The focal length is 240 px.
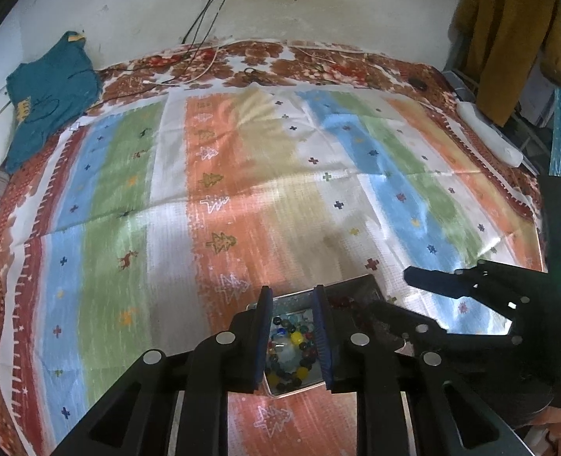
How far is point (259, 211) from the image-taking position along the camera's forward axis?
36.0cm

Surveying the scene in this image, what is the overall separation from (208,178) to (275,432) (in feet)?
1.233

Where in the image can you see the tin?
(287, 392)

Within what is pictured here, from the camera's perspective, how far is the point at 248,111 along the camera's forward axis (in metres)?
0.519

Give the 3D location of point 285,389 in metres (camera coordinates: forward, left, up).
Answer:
(0.212, -0.003, -0.169)

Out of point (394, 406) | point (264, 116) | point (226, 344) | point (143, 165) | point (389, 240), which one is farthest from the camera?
point (264, 116)

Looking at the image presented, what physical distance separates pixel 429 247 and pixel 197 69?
832mm

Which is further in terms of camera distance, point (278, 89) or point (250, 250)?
point (278, 89)

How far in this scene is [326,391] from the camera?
21.4cm

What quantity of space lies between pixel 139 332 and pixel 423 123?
909 millimetres

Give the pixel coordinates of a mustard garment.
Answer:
[511,43]

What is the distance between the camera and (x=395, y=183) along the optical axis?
430mm

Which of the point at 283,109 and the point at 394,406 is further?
the point at 283,109

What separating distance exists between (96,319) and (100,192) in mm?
230

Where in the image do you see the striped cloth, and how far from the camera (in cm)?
(248, 181), 38.2 cm

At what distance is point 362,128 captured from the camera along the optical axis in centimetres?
54.0

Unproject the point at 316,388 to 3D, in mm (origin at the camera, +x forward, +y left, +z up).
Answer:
(216, -37, -173)

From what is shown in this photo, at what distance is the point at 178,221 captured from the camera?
32.4 cm

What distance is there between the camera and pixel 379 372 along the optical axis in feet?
0.190

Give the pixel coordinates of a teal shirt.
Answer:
(48, 94)

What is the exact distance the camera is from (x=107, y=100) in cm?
54.2

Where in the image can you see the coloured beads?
(287,348)
